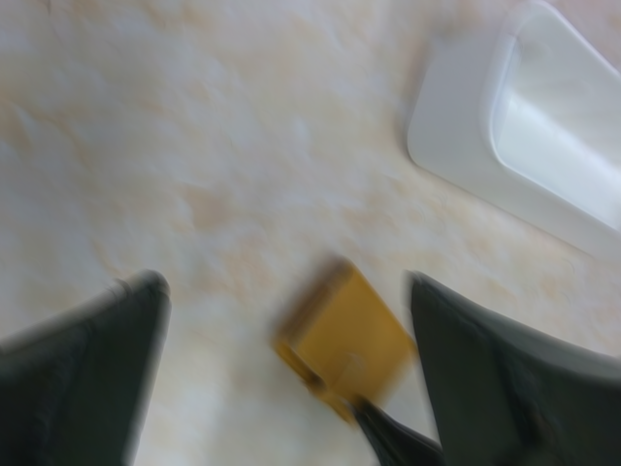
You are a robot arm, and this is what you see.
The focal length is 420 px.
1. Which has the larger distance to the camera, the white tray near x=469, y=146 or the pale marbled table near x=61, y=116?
the white tray
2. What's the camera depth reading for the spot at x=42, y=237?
210 millimetres
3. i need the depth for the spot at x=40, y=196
208 millimetres
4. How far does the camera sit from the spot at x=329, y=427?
316 millimetres
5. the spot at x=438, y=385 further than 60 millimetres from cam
yes
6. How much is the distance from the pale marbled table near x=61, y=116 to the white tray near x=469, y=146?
231 millimetres
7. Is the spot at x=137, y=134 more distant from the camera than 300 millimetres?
no
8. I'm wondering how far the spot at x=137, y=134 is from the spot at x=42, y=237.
74 millimetres
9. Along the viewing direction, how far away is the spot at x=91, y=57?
212 millimetres
